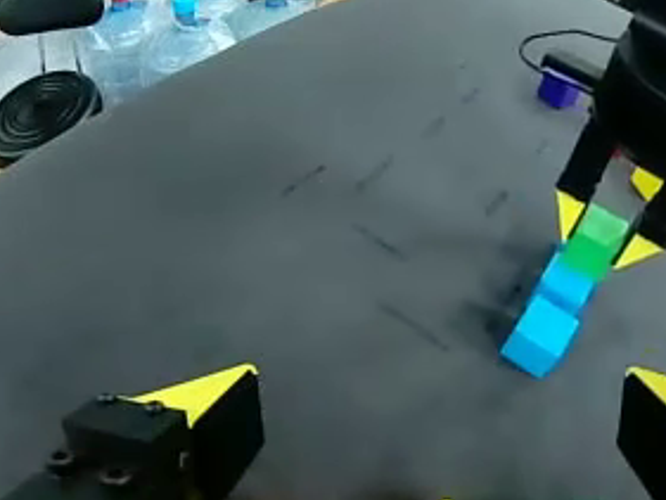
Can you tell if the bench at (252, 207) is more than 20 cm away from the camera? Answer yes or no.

yes

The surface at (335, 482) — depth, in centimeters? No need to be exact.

23 cm

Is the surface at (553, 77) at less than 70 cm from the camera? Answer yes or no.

yes

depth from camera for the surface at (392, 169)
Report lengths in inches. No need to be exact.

14 in

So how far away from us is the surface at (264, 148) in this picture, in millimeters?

373 mm

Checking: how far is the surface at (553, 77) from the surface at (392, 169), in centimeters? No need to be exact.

20 cm

